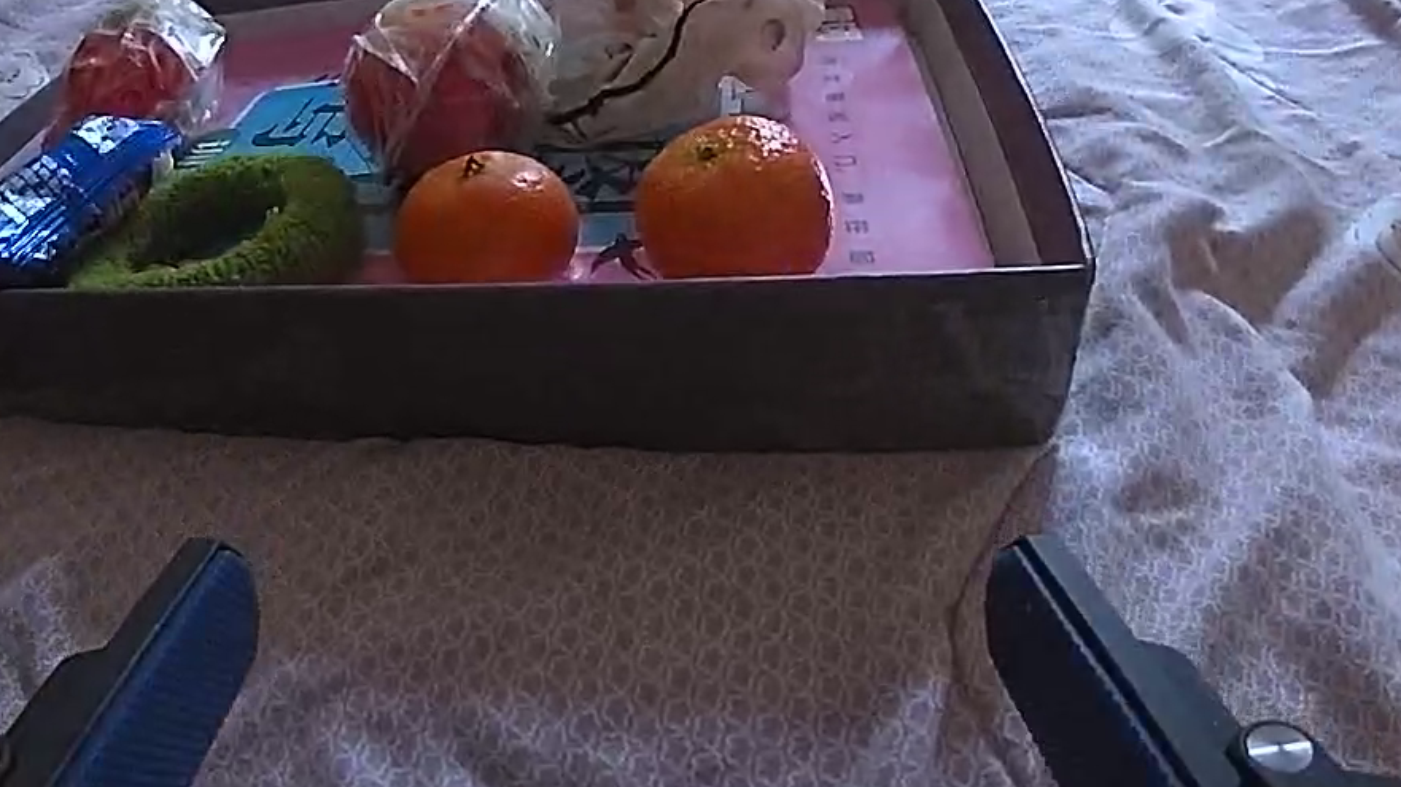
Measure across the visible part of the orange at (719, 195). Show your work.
Physical span ≈ 3.8 cm
Endpoints: (634, 198), (830, 193)
Span in the image = √((830 - 634)² + (198 - 193)²) = 196 px
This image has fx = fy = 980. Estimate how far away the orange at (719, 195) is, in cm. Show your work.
Distance = focal length × physical span / span in the image = 980 × 3.8 / 196 = 19.0 cm
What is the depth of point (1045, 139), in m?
0.19
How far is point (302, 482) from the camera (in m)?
0.18
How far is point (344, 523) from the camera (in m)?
0.17
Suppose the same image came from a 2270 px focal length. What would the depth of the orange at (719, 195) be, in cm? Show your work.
Distance = focal length × physical span / span in the image = 2270 × 3.8 / 196 = 44.0 cm
